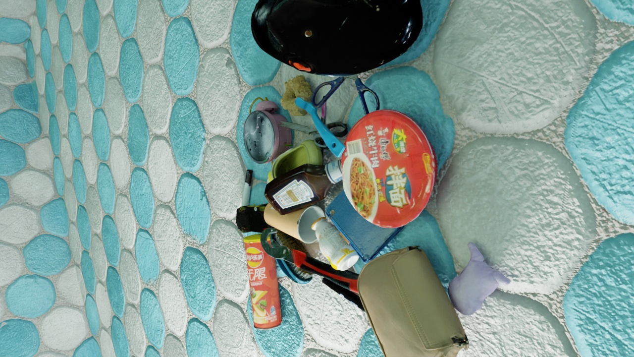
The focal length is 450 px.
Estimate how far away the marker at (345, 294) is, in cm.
90.4
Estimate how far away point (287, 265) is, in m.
0.971
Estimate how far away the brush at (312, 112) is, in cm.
87.5
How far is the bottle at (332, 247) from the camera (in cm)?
88.4
